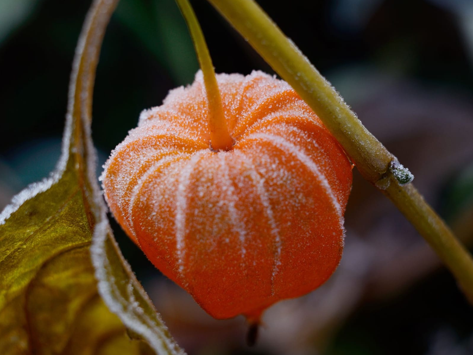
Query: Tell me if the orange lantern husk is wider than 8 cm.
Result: No.
